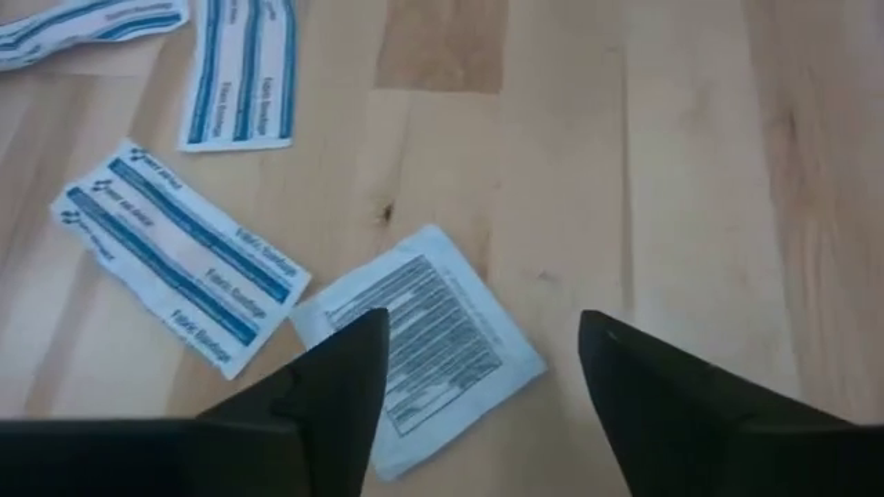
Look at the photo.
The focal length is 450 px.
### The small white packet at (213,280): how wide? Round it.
3 cm wide.

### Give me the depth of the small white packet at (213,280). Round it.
Close to 14 cm.

